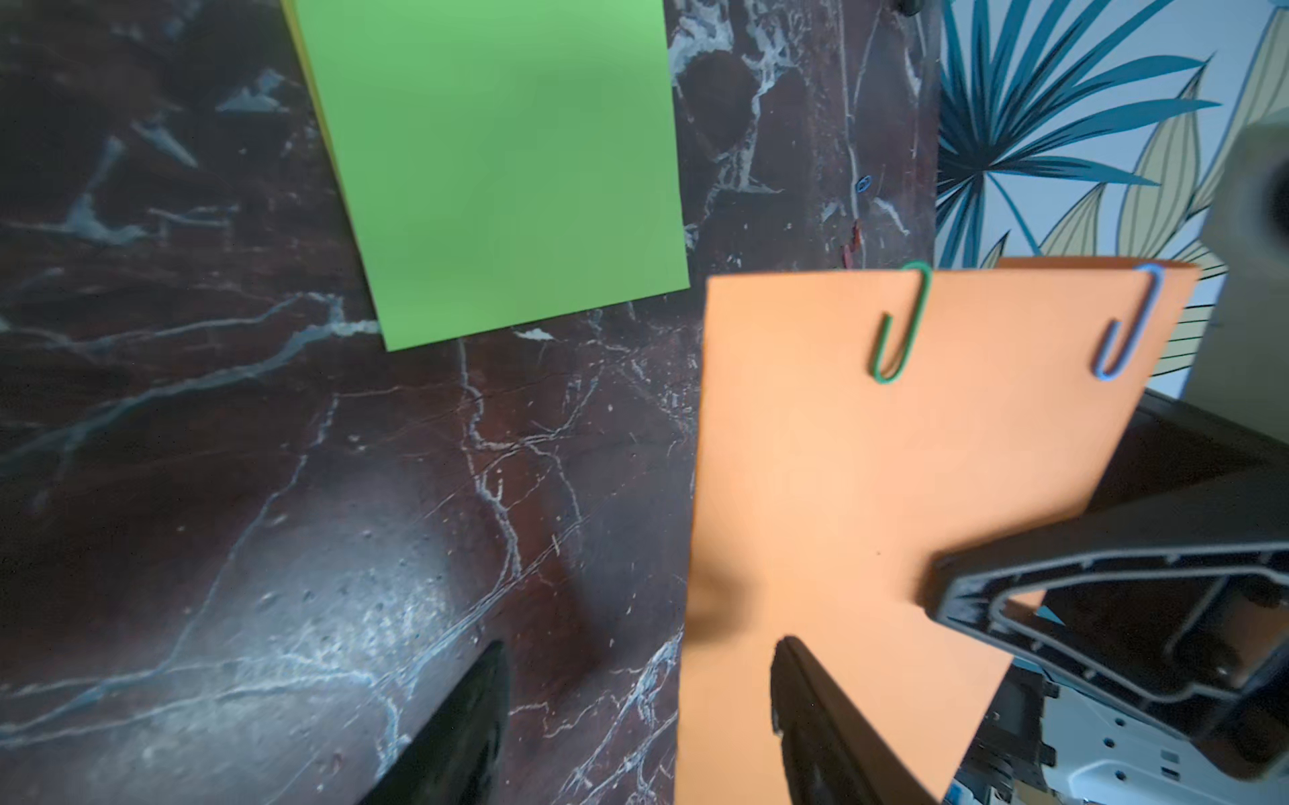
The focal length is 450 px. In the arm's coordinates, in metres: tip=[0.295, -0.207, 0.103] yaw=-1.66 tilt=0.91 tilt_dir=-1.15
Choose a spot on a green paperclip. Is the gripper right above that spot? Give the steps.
Green paperclip: pixel (899, 327)
Spot straight below the gripper: (454, 547)
Error right in the picture: about 0.027 m
Error up in the picture: about 0.064 m
Picture right, in the arm's axes = (cos(yaw), sin(yaw)) = (cos(-1.66), sin(-1.66)) = (-0.089, -0.996)
Picture up, in the arm's axes = (-sin(yaw), cos(yaw)) = (0.996, -0.089)
Move = error right * picture right + error up * picture up = 0.027 * (-0.089, -0.996) + 0.064 * (0.996, -0.089) = (0.061, -0.033) m
Goal = tip + move = (0.295, -0.207) + (0.061, -0.033) = (0.356, -0.240) m
Distance to move = sqrt(0.061^2 + (-0.033)^2) = 0.069 m
Lined up (within 0.02 m)? 0.069 >= 0.02, so no
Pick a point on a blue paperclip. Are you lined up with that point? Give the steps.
Blue paperclip: pixel (1146, 304)
Spot straight below the gripper: (454, 547)
Error right in the picture: about 0.065 m
Error up in the picture: about 0.068 m
Picture right, in the arm's axes = (cos(yaw), sin(yaw)) = (cos(-1.66), sin(-1.66)) = (-0.089, -0.996)
Picture up, in the arm's axes = (-sin(yaw), cos(yaw)) = (0.996, -0.089)
Move = error right * picture right + error up * picture up = 0.065 * (-0.089, -0.996) + 0.068 * (0.996, -0.089) = (0.062, -0.071) m
Goal = tip + move = (0.295, -0.207) + (0.062, -0.071) = (0.357, -0.278) m
Distance to move = sqrt(0.062^2 + (-0.071)^2) = 0.094 m
Lined up (within 0.02 m)? 0.094 >= 0.02, so no
